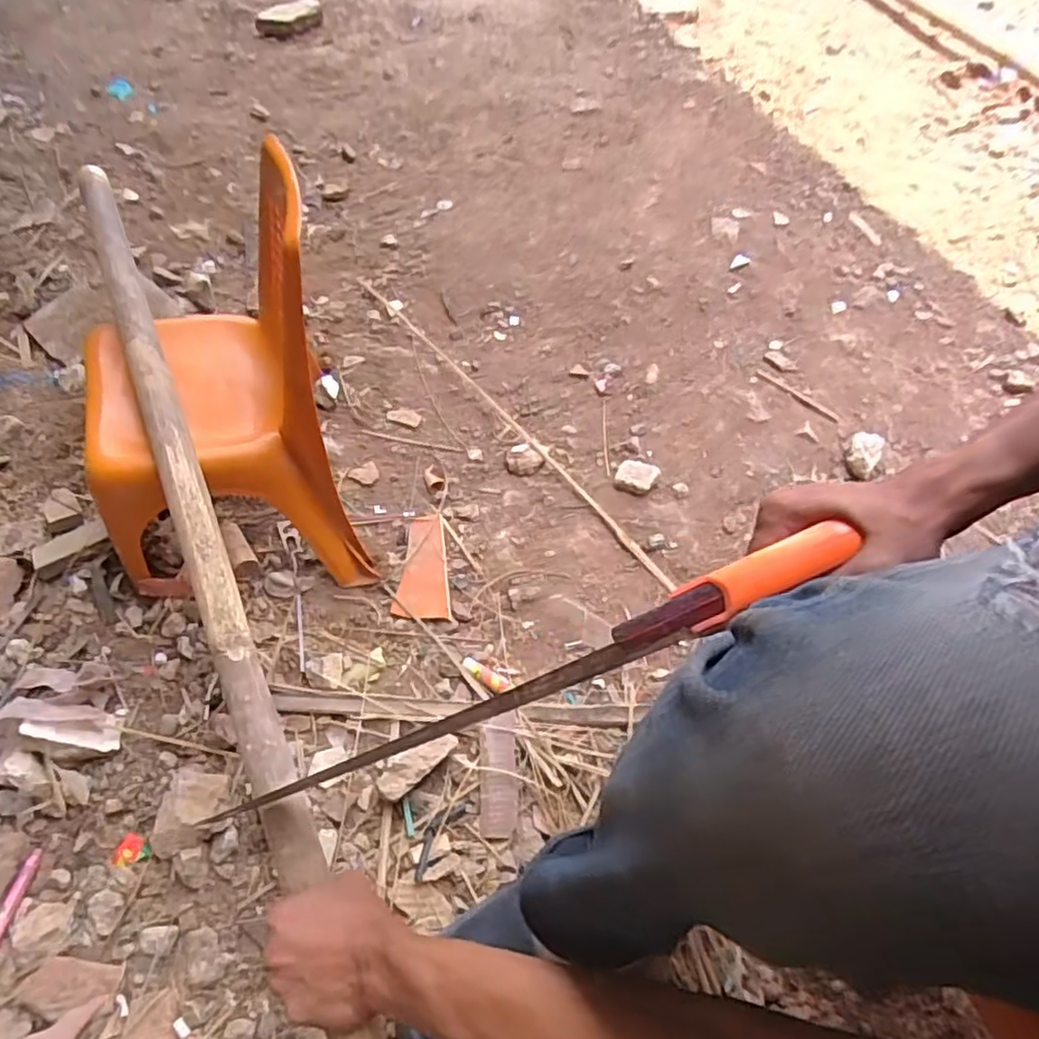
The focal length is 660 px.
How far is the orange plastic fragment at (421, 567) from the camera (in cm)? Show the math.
Opposite edges: (418, 518), (421, 621)
Actual size ≈ 13.3 cm
Size in pixels = √((421 − 418)² + (621 − 518)²) = 103 px
Depth = focal length × actual size ÷ size in pixels = 660 × 13.3 ÷ 103 = 85.2 cm
